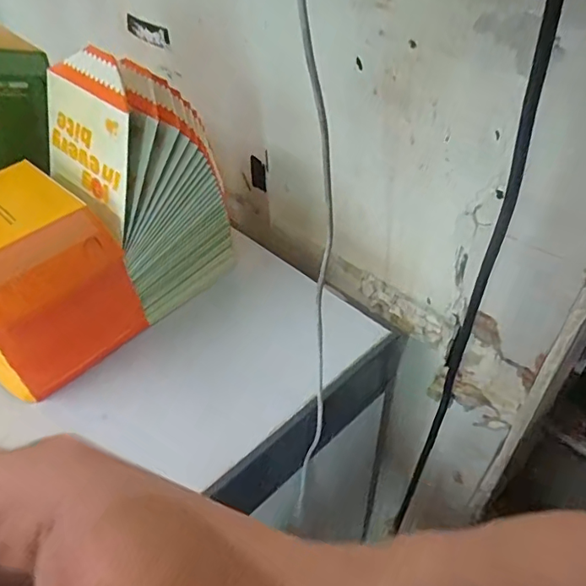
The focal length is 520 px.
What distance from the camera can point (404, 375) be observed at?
1.682 ft

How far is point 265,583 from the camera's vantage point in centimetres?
11.7

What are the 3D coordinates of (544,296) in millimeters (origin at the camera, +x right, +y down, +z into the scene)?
(177, 3, 367)

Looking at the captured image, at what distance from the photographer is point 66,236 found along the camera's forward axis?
0.364 metres

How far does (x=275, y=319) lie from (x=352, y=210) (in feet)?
0.399

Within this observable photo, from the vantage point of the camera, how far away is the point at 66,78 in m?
0.381

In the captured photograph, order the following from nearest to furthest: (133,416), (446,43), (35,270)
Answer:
1. (446,43)
2. (35,270)
3. (133,416)

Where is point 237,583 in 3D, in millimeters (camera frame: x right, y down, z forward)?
(-12, 63, 113)

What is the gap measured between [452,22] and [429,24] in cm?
1.6

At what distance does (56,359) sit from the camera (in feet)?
1.308

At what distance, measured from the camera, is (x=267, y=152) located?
532 millimetres

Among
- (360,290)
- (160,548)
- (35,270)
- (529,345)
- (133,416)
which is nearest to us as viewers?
(160,548)

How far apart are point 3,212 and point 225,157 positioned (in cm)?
27.4

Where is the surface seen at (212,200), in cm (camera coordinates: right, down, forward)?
(-7.0, -8.0, 44.9)

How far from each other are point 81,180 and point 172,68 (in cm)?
23.2

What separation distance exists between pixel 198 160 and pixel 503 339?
28.2cm

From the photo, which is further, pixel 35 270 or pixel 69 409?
pixel 69 409

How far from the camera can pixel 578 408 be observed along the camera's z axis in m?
0.565

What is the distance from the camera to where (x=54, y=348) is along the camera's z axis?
1.288ft

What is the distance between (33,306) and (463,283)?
1.053ft

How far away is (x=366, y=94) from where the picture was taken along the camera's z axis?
1.280 feet

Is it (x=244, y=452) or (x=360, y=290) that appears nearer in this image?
(x=244, y=452)
